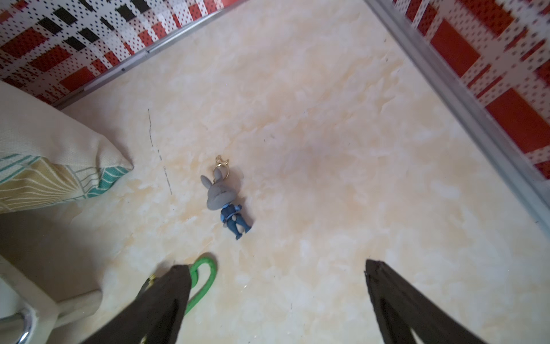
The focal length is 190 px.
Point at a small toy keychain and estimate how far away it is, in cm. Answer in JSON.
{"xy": [222, 194], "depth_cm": 21.4}
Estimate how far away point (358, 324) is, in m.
0.18
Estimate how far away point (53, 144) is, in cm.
23.0
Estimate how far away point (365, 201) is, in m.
0.21
